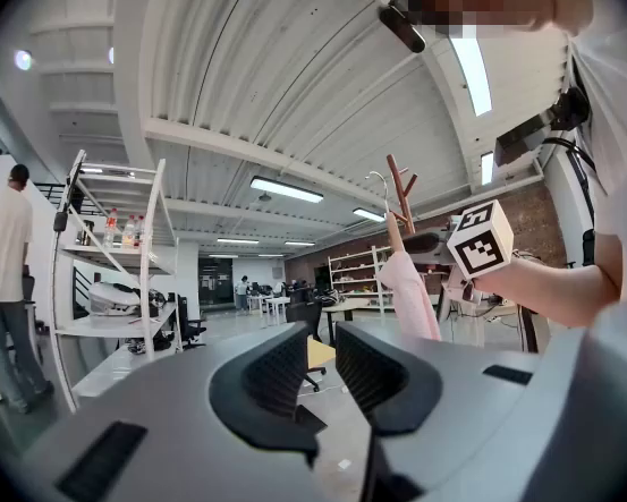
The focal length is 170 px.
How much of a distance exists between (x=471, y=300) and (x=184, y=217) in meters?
4.667

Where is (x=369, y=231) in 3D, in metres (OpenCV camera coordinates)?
(1.637, -0.565, 4.859)

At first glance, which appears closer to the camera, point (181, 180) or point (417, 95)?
point (417, 95)

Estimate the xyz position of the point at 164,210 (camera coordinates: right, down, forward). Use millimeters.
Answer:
(-1153, -302, 1075)

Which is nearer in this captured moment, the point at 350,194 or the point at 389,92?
the point at 389,92

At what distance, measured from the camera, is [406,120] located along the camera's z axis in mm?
1579

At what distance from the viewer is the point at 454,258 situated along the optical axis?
19.8 centimetres

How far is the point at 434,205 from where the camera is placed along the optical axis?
3938 millimetres

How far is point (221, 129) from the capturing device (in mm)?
1543

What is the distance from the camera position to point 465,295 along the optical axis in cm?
21.5

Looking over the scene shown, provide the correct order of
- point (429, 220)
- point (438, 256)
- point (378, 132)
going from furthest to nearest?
point (429, 220)
point (378, 132)
point (438, 256)

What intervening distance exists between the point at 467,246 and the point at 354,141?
91.20 inches

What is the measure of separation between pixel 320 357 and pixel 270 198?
7.338ft

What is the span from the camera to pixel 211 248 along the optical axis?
4.784m

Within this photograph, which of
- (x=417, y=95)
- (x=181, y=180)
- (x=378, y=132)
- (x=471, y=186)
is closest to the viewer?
(x=417, y=95)

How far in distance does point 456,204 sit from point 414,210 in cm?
113.2

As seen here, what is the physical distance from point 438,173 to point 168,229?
4333 millimetres

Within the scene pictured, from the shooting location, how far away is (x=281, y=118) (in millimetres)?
1535

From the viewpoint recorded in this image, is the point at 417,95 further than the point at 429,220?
No

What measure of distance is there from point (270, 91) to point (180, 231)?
176.13 inches

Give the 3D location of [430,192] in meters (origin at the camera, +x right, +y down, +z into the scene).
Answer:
(2.783, -1.396, 3.441)

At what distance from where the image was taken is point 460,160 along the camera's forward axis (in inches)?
87.84

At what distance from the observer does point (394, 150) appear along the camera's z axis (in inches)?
83.42
